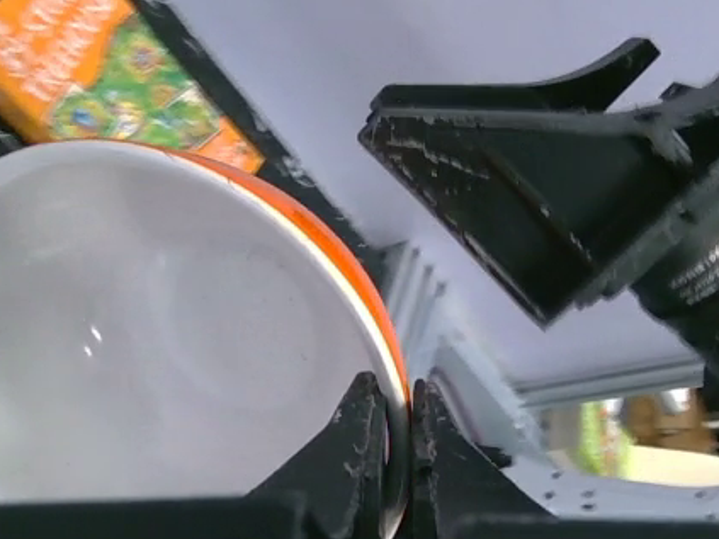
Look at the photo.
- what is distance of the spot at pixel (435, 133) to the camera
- 19.5 cm
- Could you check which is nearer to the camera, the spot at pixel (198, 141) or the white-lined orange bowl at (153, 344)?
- the white-lined orange bowl at (153, 344)
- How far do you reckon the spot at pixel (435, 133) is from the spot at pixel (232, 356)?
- 8.6 cm
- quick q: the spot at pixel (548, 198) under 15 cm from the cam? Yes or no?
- no
